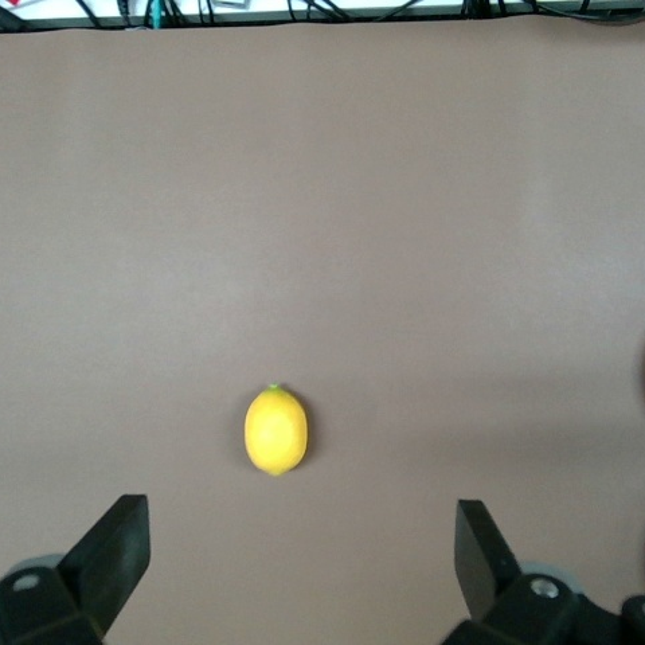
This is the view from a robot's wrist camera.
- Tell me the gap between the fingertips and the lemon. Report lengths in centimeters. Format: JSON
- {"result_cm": 33.7}
